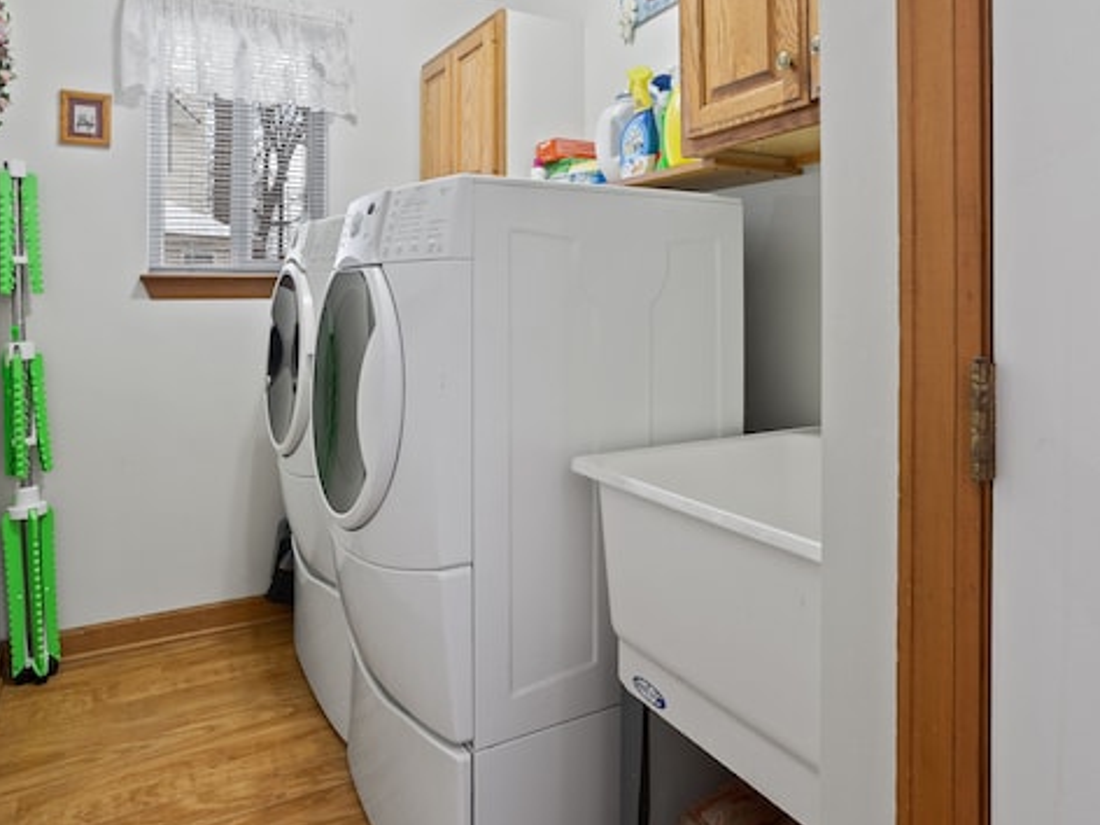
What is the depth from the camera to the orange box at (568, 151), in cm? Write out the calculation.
Edges: (534, 154), (594, 145)
Physical size across the view ≈ 18.6 cm
Apparent size = √((594 − 534)² + (154 − 145)²) = 61 px
Focal length ≈ 770 px
Depth = focal length × physical size ÷ apparent size = 770 × 18.6 ÷ 61 = 234.8 cm
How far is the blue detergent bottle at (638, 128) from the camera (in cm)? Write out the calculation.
Edges: (639, 66), (639, 176)
Physical size across the view ≈ 28.9 cm
Apparent size = 176 − 66 = 110 px
Depth = focal length × physical size ÷ apparent size = 770 × 28.9 ÷ 110 = 202.3 cm
